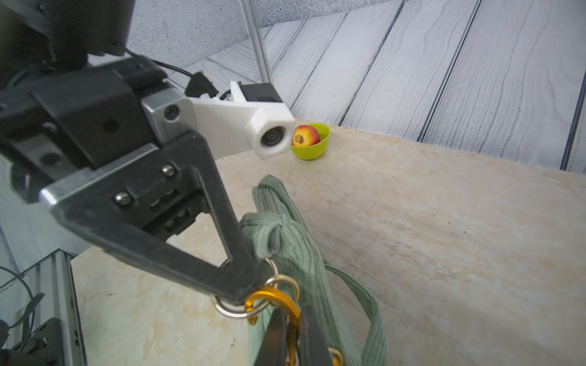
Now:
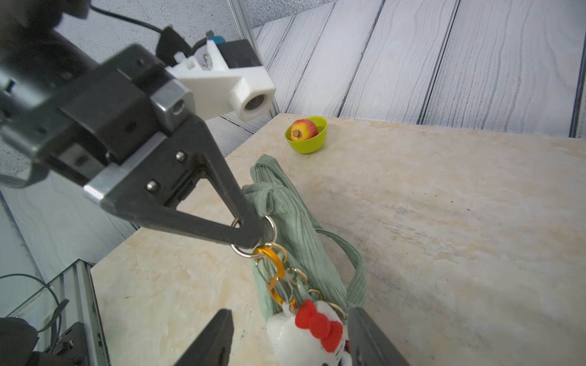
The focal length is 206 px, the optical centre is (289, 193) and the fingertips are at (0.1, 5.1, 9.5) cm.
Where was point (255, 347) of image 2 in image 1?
[243, 357]
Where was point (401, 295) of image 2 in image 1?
[396, 313]
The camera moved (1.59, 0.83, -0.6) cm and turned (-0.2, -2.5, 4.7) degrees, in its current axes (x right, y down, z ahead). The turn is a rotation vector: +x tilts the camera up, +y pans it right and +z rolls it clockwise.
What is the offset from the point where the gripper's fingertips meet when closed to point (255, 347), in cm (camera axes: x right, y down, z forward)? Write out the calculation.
Match in image 1: (243, 357)
Lens distortion: small, but non-square pixels can throw off triangulation
Depth: about 26.3 cm
Right of the camera: about -4.4 cm
Down from the camera: about 18.5 cm
From the fingertips = (right, down, depth) - fingertips = (-4.4, 18.5, 26.3) - (0.1, 5.1, 9.5) = (-4.5, 13.4, 16.8) cm
Would closing now pinch that exact spot? no
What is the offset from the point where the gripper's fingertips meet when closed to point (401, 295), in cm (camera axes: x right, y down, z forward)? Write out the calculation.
Match in image 1: (396, 313)
Lens distortion: small
Corrected for the turn = (396, 313) rotated by (0.2, 2.5, -4.7) degrees = (417, 305)
Shift in x = 417 - 401 = 16 px
Pixels from centre = 417 - 289 = 128 px
Depth = (focal length * move right - pixels from centre * move ahead) / shift = (206 * 1.59 - 128 * (-0.6)) / 16 = (327.54 - (-76.8)) / 16 = 404.34 / 16 = 25.3 cm
Right of the camera: about 13.8 cm
Down from the camera: about 11.7 cm
From the fingertips = (right, down, depth) - fingertips = (13.8, 11.7, 25.3) - (0.1, 5.1, 9.5) = (13.7, 6.6, 15.8) cm
Would closing now pinch that exact spot? no
